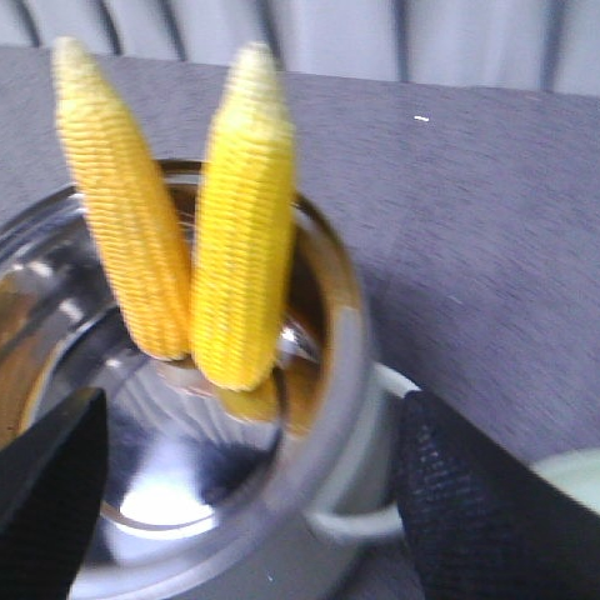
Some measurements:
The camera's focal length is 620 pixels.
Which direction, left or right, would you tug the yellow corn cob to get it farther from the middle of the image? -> left
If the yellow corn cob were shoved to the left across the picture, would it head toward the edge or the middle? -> the edge
